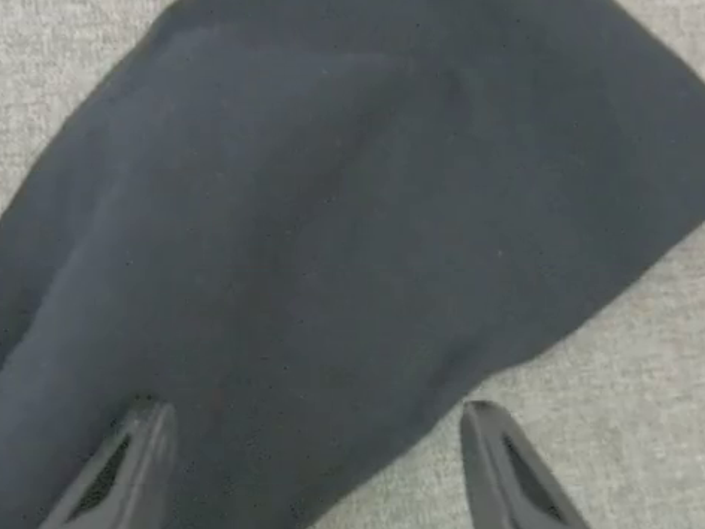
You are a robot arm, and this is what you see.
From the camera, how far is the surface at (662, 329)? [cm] approx. 15.6 centimeters
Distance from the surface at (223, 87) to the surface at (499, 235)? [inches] approx. 2.4 inches
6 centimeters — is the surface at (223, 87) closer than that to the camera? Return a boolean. false
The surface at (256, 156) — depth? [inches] approx. 5.3 inches
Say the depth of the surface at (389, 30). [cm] approx. 16.2 centimeters
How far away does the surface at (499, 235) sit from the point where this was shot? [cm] approx. 15.2 centimeters
